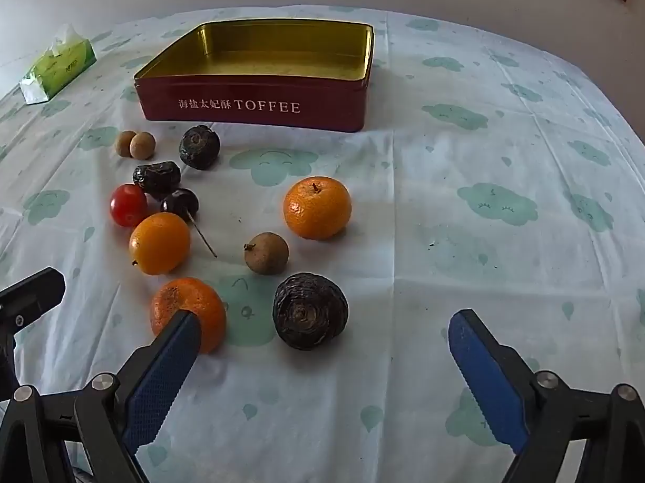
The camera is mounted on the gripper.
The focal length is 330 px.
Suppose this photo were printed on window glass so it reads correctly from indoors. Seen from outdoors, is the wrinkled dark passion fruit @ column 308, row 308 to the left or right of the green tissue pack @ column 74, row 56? left
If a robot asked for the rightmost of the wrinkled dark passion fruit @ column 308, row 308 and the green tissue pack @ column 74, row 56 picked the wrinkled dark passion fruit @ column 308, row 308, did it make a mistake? no
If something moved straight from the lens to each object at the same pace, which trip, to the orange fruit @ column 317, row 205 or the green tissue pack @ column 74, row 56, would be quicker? the orange fruit
